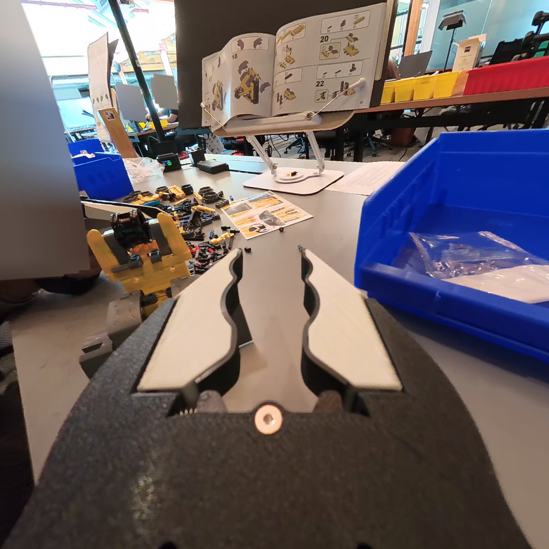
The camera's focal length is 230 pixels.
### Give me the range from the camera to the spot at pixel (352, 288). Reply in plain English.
Close to 0.100m.

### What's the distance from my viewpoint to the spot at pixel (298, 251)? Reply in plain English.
It's roughly 0.327m from the lens.

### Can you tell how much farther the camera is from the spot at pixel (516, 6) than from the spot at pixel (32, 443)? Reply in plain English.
The spot at pixel (516, 6) is farther by 3.628m.

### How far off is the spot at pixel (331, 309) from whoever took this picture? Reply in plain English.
The camera is 0.089m from the spot at pixel (331, 309).

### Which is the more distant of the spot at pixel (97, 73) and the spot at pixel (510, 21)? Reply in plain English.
The spot at pixel (510, 21) is deeper.

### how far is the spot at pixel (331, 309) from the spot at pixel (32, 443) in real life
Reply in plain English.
Straight line: 0.245m.

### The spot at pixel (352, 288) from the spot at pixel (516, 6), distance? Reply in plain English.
It's about 7.000m.

